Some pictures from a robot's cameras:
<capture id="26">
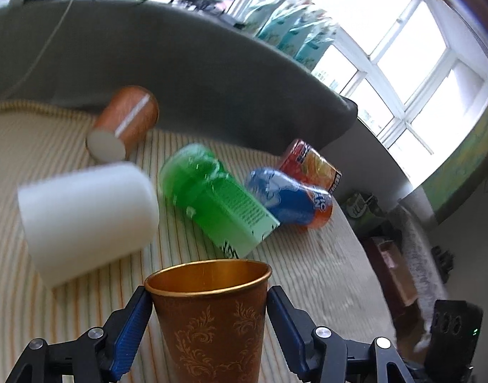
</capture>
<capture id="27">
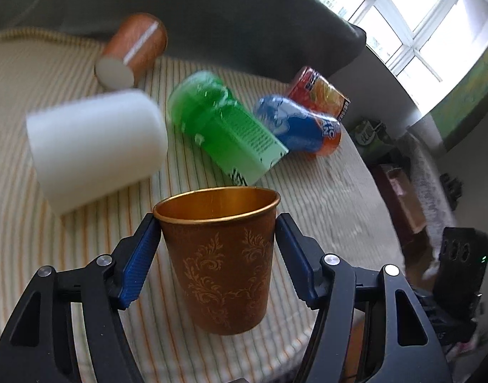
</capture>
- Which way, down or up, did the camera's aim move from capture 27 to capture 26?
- Up.
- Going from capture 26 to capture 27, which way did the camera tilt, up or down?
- Down.
